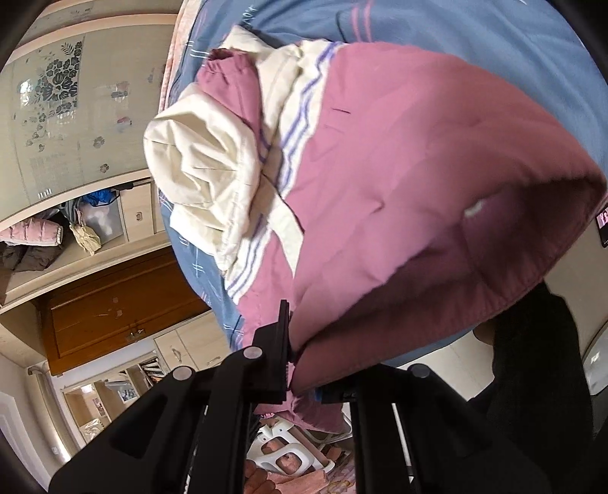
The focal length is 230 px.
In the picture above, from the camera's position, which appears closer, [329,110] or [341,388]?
[341,388]

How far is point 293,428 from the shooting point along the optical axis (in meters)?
1.08

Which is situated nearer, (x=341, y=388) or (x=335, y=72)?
(x=341, y=388)

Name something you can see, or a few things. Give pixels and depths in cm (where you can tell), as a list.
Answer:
- wardrobe (76, 114)
- hood (201, 167): 29.2 cm
- brown wooden cabinet (114, 304): 164.2 cm
- jacket (399, 190)

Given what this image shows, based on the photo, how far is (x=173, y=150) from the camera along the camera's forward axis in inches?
11.52

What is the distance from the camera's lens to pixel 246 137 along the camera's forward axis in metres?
0.27

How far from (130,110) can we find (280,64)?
892 millimetres

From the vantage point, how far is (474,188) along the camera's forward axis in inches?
2.39

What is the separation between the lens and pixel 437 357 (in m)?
0.73

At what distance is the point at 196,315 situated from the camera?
1.95 meters

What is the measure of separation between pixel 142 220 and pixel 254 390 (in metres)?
1.54

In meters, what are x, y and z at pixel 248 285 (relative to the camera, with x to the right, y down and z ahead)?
(-0.108, 0.078, 0.474)

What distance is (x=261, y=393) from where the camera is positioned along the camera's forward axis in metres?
0.07

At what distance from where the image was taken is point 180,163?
1.001 feet

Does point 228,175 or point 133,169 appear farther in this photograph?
point 133,169

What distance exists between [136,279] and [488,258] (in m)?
2.53

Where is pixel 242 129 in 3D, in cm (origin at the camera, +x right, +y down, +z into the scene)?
(-7.3, -15.0, 26.2)

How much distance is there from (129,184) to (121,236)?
1.492 feet
